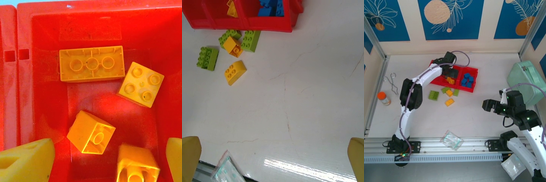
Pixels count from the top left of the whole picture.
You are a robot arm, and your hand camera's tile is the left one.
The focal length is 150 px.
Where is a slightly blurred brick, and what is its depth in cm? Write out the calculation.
Pixel: (137, 165)
Endpoints: (117, 163), (156, 163)
Size in the image = 156 - 117 = 39 px
Actual size ≈ 3.3 cm
Depth = focal length × actual size / size in the image = 150 × 3.3 / 39 = 12.7 cm
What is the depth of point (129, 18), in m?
0.107
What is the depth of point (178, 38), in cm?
10.9
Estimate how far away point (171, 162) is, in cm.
8.7
